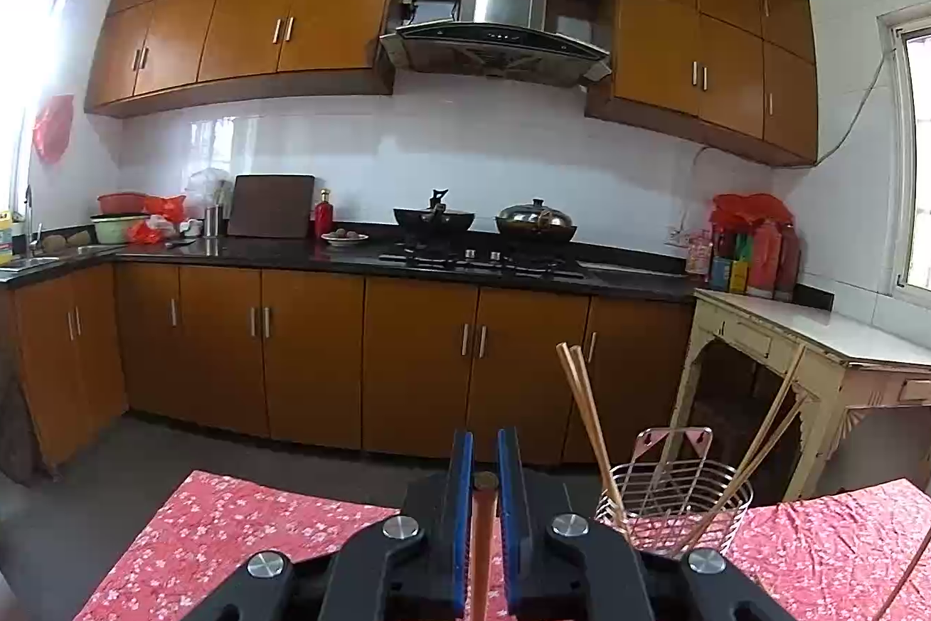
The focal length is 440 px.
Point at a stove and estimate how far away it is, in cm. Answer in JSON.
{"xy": [446, 258], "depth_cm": 153.9}
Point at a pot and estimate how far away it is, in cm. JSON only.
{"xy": [525, 223], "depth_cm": 155.0}
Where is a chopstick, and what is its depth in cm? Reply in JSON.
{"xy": [572, 361], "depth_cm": 32.8}
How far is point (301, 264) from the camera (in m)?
1.35
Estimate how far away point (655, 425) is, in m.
1.60
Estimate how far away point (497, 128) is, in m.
1.79
